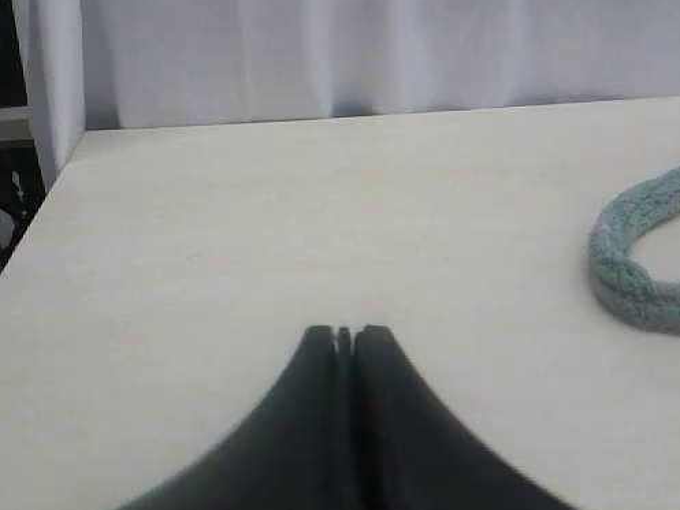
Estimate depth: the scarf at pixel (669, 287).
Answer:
15.2 inches
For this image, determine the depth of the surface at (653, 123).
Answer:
24.4 inches
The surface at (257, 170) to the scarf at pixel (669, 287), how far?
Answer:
13.7 inches
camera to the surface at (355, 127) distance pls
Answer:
25.7 inches
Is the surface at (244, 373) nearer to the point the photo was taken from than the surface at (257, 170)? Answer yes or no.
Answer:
Yes
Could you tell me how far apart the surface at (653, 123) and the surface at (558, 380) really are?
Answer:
14.3 inches
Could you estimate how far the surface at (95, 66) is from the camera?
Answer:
25.7 inches
